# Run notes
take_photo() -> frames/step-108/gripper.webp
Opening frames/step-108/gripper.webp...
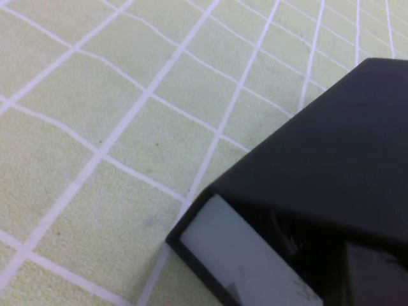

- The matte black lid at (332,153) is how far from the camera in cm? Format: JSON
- {"answer_cm": 12.7}
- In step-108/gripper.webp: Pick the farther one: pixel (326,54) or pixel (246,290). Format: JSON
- {"answer": "pixel (326,54)"}
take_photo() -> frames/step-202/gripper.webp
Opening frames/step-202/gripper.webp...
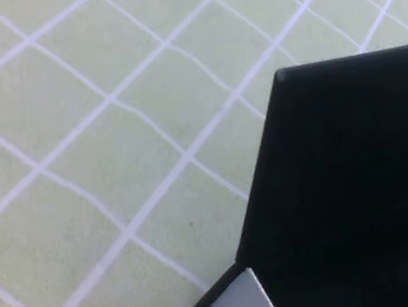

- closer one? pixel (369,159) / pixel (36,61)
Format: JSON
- {"answer": "pixel (369,159)"}
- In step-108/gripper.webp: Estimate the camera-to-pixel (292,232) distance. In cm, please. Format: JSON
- {"answer_cm": 10.4}
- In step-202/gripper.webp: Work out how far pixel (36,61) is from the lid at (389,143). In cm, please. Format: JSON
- {"answer_cm": 13.9}
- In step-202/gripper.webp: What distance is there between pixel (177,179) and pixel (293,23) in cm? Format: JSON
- {"answer_cm": 12.9}
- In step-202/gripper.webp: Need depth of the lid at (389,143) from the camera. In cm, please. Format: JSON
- {"answer_cm": 24.5}
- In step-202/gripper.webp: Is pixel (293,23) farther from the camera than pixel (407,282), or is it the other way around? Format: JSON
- {"answer": "pixel (293,23)"}
